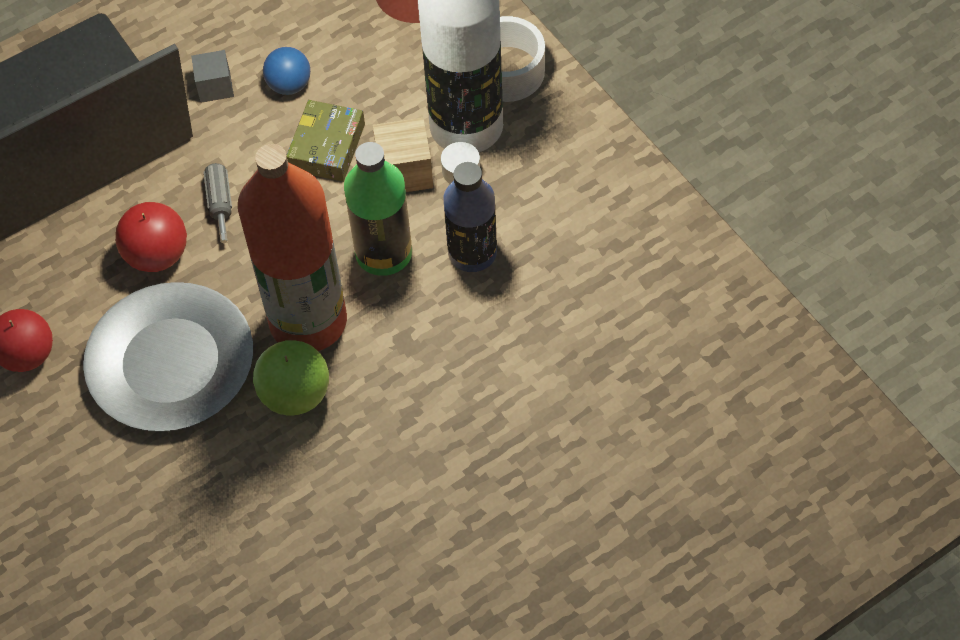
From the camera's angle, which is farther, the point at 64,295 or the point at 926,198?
the point at 926,198

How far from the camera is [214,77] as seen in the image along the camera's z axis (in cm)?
208.0

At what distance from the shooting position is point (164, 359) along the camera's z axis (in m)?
1.931

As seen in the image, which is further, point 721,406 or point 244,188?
point 721,406

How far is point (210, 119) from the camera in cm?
209.9

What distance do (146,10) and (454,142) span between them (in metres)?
0.450

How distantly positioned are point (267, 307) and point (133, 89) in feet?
0.919

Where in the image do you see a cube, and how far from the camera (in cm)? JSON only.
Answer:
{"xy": [212, 76], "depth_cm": 208.1}

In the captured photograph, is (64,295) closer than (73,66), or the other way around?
(64,295)

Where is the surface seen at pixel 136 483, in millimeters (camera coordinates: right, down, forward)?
(-365, 174, 1860)

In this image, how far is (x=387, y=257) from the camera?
1.950m

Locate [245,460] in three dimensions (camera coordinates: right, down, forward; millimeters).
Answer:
(-251, 150, 1870)

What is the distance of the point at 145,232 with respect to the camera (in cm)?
193.5

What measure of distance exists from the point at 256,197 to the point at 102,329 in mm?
327

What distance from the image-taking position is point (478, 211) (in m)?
1.884

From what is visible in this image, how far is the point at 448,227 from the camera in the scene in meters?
1.924

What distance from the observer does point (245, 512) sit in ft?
6.035

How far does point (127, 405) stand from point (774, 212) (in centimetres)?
134.9
